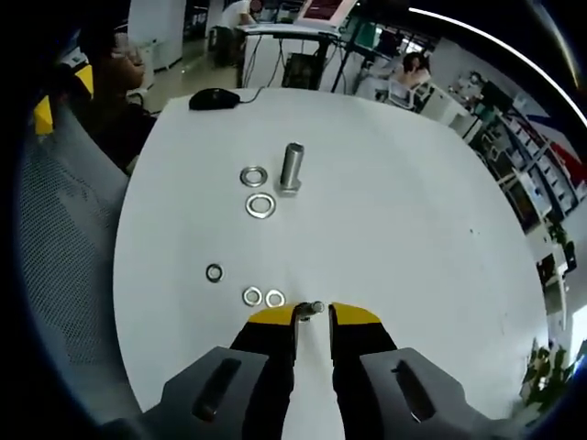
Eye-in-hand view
**Question:** When you look at this photo, can you tell me which of the two, the point at (347, 178) or the point at (258, 234), is positioned farther away from the camera that took it?
A) the point at (347, 178)
B) the point at (258, 234)
**Answer:** A

**Question:** Depth-wise, how much farther is the point at (391, 233) than the point at (387, 291)?
A) 0.027 m
B) 0.047 m
**Answer:** B

**Question:** Tell me the distance from the viewpoint to the point at (426, 260).
A) 0.236 m
B) 0.121 m
C) 0.062 m
**Answer:** A

**Question:** Give me the range from the camera to the point at (377, 82).
A) 0.973 m
B) 0.608 m
C) 0.380 m
D) 1.557 m
**Answer:** D

**Question:** What is the true 3D distance from the point at (413, 344) to the point at (347, 178)?
A) 0.143 m
B) 0.082 m
C) 0.432 m
D) 0.249 m
**Answer:** D

**Question:** Could you tell me how far apart the point at (258, 234) and the point at (391, 233) really are?
A) 0.173 m
B) 0.330 m
C) 0.047 m
D) 0.090 m
**Answer:** A

